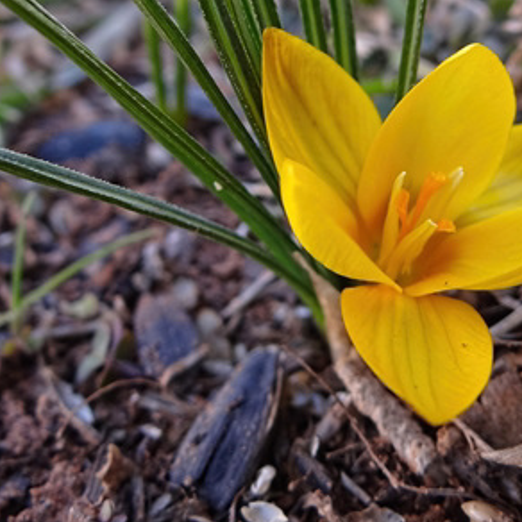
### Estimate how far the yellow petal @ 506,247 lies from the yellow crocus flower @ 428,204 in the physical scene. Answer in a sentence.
The Euclidean distance from the yellow crocus flower @ 428,204 to the yellow petal @ 506,247 measures 11 millimeters.

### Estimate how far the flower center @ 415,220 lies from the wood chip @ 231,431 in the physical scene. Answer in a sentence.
The Euclidean distance from the wood chip @ 231,431 to the flower center @ 415,220 measures 38 millimeters.

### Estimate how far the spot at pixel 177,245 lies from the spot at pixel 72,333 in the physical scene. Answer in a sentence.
The Euclidean distance from the spot at pixel 72,333 to the spot at pixel 177,245 measures 22 millimeters.

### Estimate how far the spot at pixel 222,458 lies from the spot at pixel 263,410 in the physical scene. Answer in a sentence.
The Euclidean distance from the spot at pixel 263,410 to the spot at pixel 222,458 measures 8 millimeters.

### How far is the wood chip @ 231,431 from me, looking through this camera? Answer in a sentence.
Relative to the camera, the wood chip @ 231,431 sits at a depth of 163 millimeters.

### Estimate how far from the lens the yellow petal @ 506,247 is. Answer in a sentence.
The estimated depth of the yellow petal @ 506,247 from the camera is 148 millimeters.

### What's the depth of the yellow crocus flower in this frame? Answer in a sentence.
Relative to the camera, the yellow crocus flower sits at a depth of 152 millimeters.

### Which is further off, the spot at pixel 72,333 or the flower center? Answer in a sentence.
Seen from the camera, of the spot at pixel 72,333 and the flower center the further one is the spot at pixel 72,333.

